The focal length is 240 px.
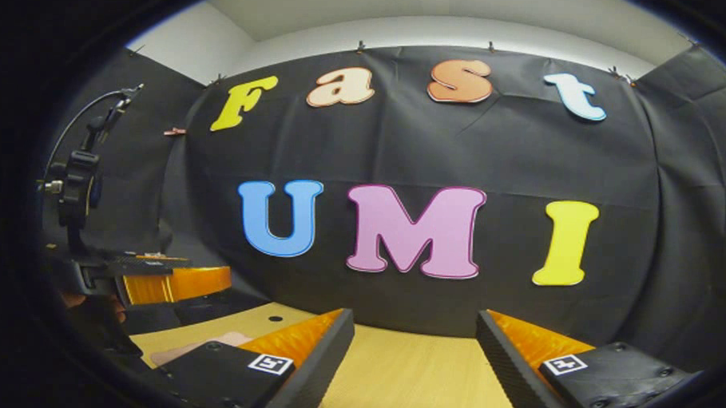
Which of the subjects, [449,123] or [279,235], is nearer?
[449,123]

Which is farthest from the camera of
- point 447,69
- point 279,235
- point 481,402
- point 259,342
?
point 279,235

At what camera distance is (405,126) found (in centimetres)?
61.9

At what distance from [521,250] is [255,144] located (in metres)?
0.908

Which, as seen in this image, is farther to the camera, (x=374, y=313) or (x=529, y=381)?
(x=374, y=313)

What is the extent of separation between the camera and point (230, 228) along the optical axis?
29.26 inches

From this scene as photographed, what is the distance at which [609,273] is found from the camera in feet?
1.301

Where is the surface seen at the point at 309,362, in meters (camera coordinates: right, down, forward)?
(-0.026, 0.071, 0.075)

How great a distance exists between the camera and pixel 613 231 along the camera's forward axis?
39.6cm

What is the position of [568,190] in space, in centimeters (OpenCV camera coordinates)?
(53.1, -6.3, 46.4)

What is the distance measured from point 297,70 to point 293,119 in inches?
10.19

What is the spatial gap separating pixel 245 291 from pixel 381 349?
56.4 cm

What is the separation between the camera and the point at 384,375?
484 mm

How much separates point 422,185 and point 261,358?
1.902 feet

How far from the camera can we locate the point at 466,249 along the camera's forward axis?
57.0 cm

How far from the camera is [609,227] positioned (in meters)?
0.403

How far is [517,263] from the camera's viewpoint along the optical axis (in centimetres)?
52.4

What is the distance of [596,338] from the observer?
1.300ft

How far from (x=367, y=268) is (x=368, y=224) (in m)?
0.143

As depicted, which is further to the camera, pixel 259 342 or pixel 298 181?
pixel 298 181

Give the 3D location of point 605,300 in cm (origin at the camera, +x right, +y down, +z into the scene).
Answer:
(77.3, 33.6, 39.5)

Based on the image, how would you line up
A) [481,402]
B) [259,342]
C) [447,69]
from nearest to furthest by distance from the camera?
[259,342], [481,402], [447,69]

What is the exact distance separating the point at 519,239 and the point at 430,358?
476mm
